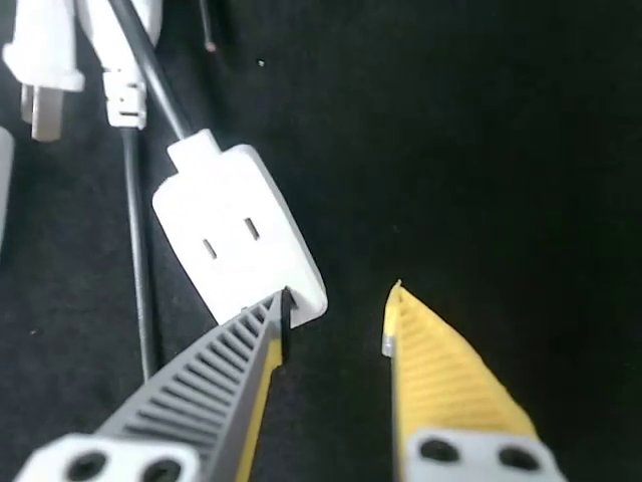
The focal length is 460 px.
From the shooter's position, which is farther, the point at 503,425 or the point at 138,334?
the point at 138,334

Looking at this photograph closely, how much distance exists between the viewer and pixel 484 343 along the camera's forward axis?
5.97 inches

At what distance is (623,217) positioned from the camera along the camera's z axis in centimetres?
14.5

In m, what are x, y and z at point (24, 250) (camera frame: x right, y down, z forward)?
(-0.087, 0.005, 0.140)

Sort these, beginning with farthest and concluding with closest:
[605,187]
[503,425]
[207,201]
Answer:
[605,187], [207,201], [503,425]

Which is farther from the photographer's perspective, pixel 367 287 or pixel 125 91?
pixel 367 287

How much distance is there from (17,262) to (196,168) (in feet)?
0.225

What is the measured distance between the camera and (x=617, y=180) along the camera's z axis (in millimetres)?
143

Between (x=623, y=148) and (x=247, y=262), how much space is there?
120 mm

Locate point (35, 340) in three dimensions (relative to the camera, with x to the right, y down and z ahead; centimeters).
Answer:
(-8.7, 3.4, 14.6)

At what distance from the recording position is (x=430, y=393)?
0.090 meters

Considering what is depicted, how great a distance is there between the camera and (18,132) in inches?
5.23

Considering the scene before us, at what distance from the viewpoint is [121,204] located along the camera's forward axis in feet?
0.453

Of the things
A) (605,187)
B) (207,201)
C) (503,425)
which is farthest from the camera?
(605,187)

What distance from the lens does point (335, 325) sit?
0.148 meters

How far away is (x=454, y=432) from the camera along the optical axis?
7.6 cm

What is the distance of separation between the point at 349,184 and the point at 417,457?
0.277 feet

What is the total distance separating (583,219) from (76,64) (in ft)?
0.522

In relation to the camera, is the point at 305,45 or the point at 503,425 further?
the point at 305,45

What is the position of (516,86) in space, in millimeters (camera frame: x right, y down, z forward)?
(61, -44, 136)

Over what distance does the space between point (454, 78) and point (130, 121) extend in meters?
0.094

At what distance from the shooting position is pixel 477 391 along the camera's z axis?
0.089 metres

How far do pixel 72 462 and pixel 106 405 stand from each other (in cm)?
8.9
